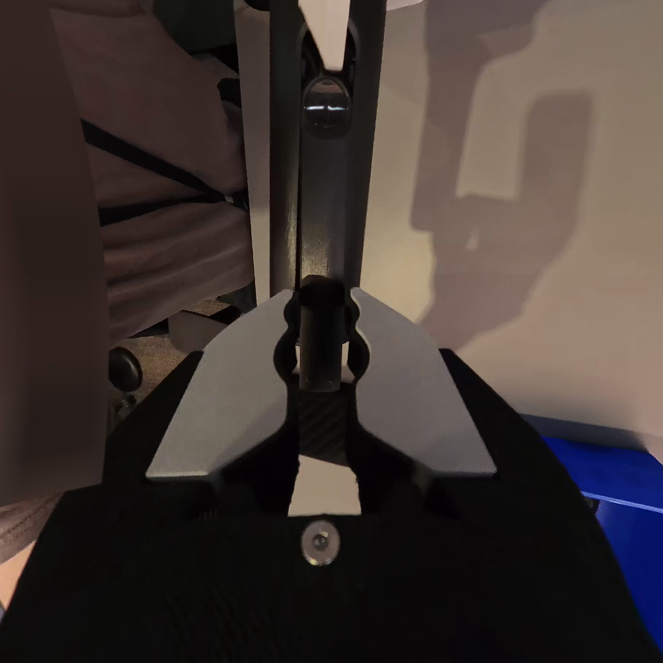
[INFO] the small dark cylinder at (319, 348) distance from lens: 148 millimetres.
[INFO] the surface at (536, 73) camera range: 295 millimetres.
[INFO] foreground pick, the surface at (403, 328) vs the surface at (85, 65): The surface at (403, 328).
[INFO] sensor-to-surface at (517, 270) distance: 352 millimetres.
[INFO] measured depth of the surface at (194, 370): 89 millimetres.
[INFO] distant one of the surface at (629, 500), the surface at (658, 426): The surface at (658, 426).
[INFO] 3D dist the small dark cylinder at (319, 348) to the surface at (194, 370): 67 millimetres.
